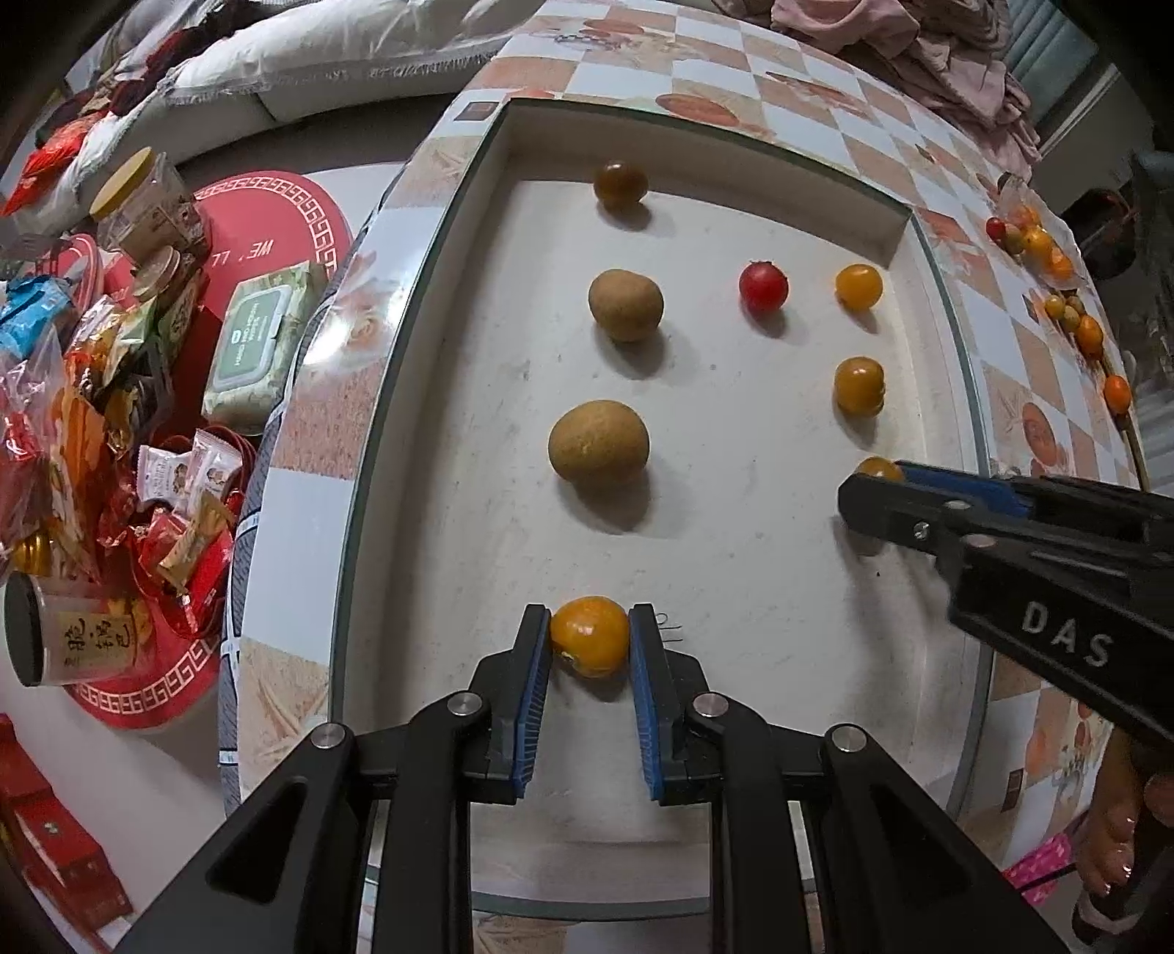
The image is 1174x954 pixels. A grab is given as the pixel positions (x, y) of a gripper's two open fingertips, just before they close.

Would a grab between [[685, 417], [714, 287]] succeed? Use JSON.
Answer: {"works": false, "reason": "misses"}

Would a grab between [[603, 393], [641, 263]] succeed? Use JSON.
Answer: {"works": true}

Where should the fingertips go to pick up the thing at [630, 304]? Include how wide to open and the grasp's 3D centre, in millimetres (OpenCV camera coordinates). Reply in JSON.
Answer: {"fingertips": [[577, 253], [666, 398]], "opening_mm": 67, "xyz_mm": [10, -63, 148]}

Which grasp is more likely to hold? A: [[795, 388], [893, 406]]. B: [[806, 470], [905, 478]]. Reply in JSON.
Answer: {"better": "A", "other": "misses"}

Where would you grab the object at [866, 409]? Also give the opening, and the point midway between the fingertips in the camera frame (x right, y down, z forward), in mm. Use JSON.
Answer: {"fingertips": [[816, 349], [880, 445]], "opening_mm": 45, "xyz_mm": [100, -40, 152]}

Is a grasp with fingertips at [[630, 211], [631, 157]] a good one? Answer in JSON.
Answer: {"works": false, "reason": "blocked"}

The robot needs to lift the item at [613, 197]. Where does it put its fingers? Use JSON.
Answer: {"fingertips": [[575, 200], [656, 189]]}

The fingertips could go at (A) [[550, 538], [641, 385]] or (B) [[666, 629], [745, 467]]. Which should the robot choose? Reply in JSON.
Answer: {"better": "A", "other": "misses"}

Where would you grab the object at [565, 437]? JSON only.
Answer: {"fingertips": [[595, 389], [599, 527]]}

